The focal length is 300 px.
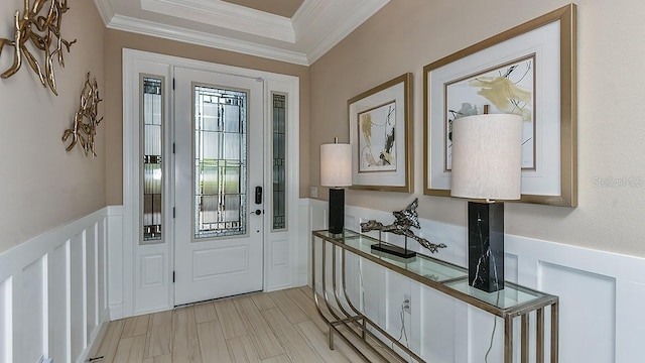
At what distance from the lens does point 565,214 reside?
4.11 ft

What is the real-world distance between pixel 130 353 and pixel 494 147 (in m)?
2.74

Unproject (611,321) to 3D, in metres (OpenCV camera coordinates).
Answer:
(1.08, 0.52, 1.14)

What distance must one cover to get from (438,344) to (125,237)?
2743 mm

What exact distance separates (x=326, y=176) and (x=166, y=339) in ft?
6.03

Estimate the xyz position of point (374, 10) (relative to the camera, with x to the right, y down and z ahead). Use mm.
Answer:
(408, -1343, 2395)

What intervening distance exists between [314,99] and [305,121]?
287 millimetres

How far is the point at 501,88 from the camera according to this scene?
4.82 ft

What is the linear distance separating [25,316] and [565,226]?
2.22 m

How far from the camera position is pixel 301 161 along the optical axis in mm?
3604

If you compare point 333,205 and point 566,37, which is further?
point 333,205

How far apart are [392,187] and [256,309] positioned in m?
1.87

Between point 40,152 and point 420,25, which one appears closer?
point 40,152

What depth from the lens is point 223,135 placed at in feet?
10.6

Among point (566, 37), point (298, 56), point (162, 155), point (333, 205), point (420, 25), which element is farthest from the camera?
point (298, 56)

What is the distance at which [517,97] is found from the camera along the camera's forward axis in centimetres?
140

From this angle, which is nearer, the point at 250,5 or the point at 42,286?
the point at 42,286

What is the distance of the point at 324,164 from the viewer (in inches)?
93.8

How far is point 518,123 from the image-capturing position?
1180 millimetres

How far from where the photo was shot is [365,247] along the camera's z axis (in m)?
2.12

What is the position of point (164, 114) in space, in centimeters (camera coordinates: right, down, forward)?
(-153, -65, 295)

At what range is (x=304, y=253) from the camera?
3.64 m

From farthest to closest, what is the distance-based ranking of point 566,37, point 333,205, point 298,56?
point 298,56
point 333,205
point 566,37
